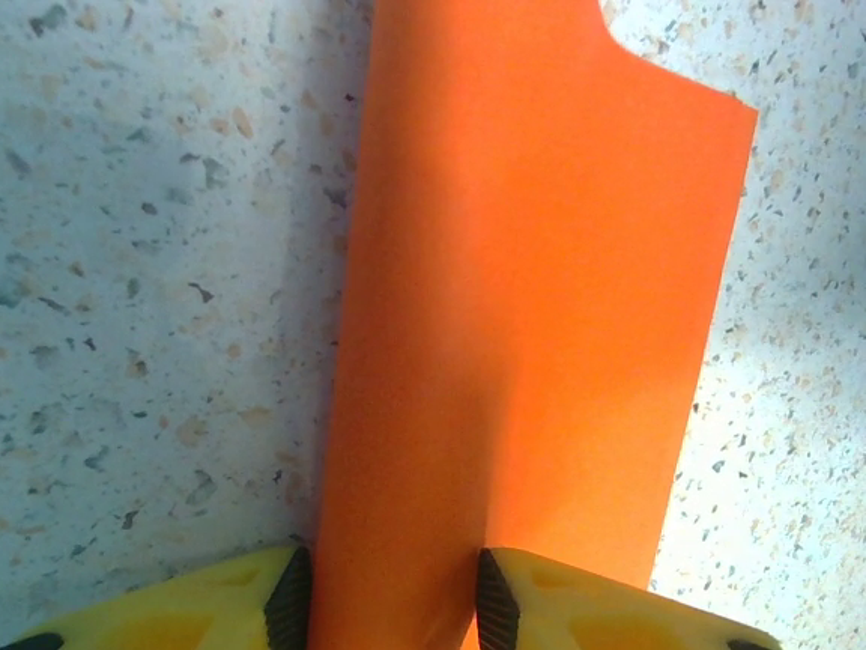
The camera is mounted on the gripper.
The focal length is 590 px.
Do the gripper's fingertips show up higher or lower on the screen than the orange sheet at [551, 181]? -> lower
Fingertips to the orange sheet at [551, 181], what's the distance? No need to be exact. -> 0.07 metres
